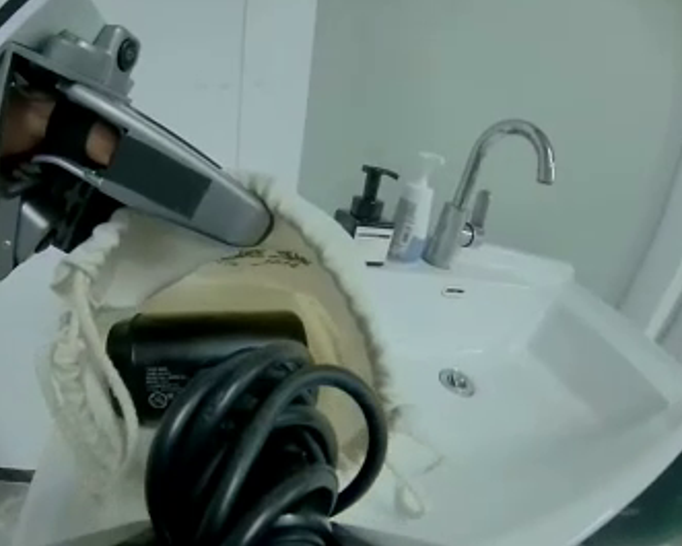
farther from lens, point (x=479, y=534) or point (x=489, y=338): point (x=489, y=338)
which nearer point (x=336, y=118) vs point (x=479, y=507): point (x=479, y=507)
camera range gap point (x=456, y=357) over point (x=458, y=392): 9 cm
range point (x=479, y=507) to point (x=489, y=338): 37 cm
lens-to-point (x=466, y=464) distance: 37 cm
